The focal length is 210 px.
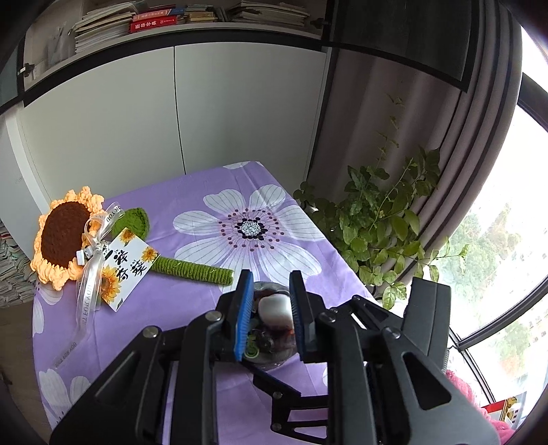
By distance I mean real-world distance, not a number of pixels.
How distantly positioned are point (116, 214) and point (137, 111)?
351mm

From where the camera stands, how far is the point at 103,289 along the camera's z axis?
0.675ft

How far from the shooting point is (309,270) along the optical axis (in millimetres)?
307

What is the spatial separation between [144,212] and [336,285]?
34.0cm

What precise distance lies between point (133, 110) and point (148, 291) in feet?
1.59

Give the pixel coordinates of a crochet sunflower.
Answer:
(65, 240)

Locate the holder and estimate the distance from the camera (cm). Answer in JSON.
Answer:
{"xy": [271, 363], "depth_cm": 13.6}

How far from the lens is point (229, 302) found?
0.290 feet

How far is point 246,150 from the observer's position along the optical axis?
0.72m

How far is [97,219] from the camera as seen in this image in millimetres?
243

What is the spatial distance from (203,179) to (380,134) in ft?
1.88

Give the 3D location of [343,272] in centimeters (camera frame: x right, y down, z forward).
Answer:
(10.6, 7.6, 30.8)

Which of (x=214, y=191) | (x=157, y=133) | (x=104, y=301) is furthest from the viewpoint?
(x=157, y=133)

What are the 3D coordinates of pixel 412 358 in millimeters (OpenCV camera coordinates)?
(47, 46, 49)

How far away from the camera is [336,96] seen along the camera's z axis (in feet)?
2.28

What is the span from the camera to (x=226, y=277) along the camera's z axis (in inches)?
10.45

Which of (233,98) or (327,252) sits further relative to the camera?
(233,98)

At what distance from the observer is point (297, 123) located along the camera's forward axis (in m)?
0.74

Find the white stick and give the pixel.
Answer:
[274,308]

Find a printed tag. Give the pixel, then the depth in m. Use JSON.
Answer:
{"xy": [127, 267], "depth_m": 0.237}

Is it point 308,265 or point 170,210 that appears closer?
point 308,265

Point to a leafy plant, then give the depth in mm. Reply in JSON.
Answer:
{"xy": [377, 223], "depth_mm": 572}
